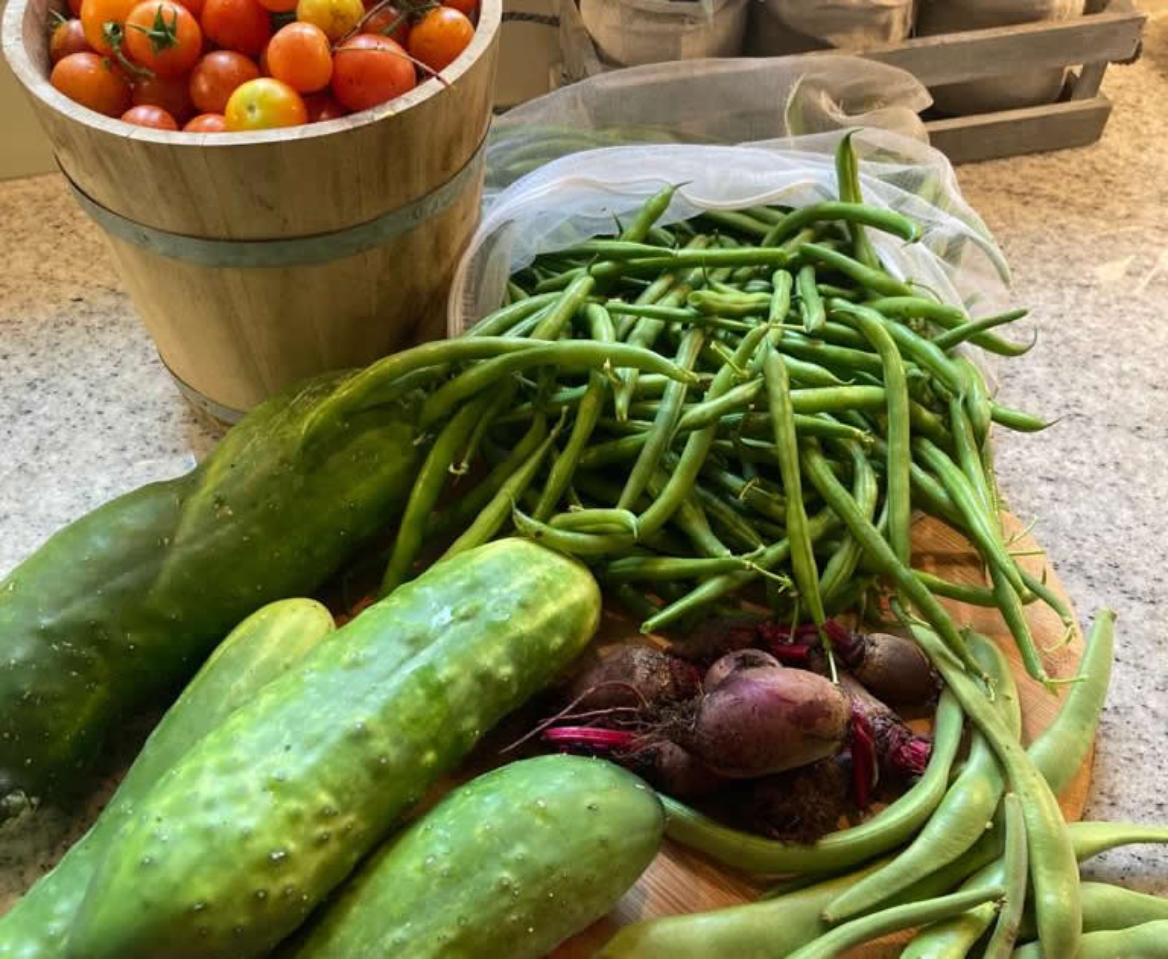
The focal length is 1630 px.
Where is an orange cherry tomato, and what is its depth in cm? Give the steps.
Pixel: (371, 72)
Endpoints: (333, 79), (412, 64)
Apparent span = √((412 − 333)² + (79 − 64)²) = 80 px
Actual span ≈ 2.9 cm
Distance from the camera = focal length × actual span ÷ apparent span = 1630 × 2.9 ÷ 80 = 59.1 cm
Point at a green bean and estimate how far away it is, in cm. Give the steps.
Pixel: (829, 844)
Endpoints: (674, 841), (948, 777)
Apparent span = √((948 − 674)² + (841 − 777)²) = 281 px
Actual span ≈ 9.4 cm
Distance from the camera = focal length × actual span ÷ apparent span = 1630 × 9.4 ÷ 281 = 54.5 cm
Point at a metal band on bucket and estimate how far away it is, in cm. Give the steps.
Pixel: (285, 245)
Endpoints: (105, 230), (476, 175)
Apparent span = √((476 − 105)² + (230 − 175)²) = 375 px
Actual span ≈ 13.7 cm
Distance from the camera = focal length × actual span ÷ apparent span = 1630 × 13.7 ÷ 375 = 59.5 cm
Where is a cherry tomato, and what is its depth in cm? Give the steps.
Pixel: (265, 105)
Endpoints: (224, 111), (303, 104)
Apparent span = √((303 − 224)² + (111 − 104)²) = 79 px
Actual span ≈ 2.8 cm
Distance from the camera = focal length × actual span ÷ apparent span = 1630 × 2.8 ÷ 79 = 57.8 cm
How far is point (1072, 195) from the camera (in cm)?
87.1
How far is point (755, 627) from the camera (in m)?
0.59
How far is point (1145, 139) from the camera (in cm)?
91.4
